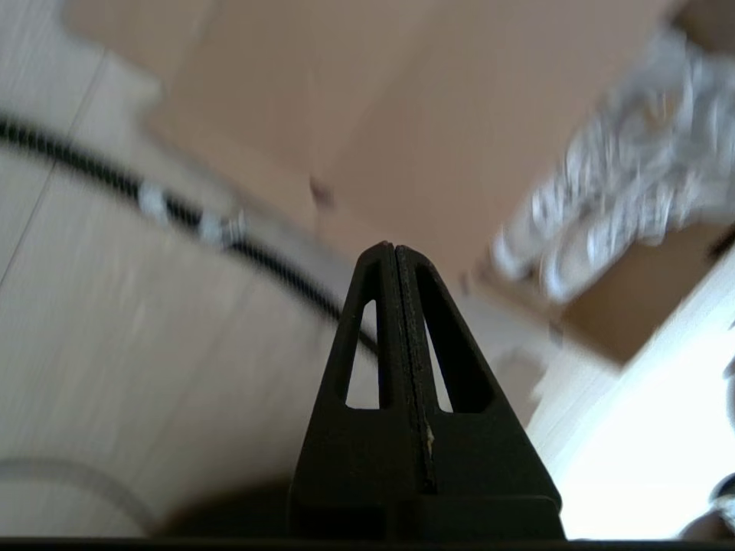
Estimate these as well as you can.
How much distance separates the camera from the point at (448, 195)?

44.6 cm

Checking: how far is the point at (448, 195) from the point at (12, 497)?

59.4 cm

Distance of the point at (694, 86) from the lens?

49.2 cm

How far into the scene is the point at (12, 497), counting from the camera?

55.3 cm

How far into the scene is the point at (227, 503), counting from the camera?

67.4 cm

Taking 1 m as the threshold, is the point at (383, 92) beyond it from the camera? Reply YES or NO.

NO

